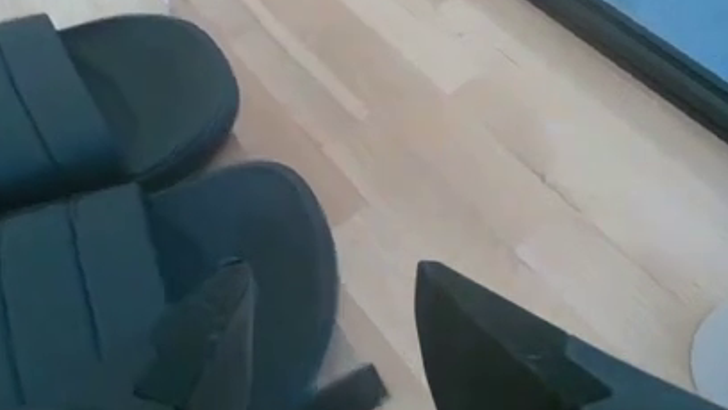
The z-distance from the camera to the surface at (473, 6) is 18.2 inches.
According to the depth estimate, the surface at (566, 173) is 15.6 inches from the camera.
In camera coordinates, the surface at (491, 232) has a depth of 15.1 inches.
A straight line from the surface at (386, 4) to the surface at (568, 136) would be 6.9 inches long.
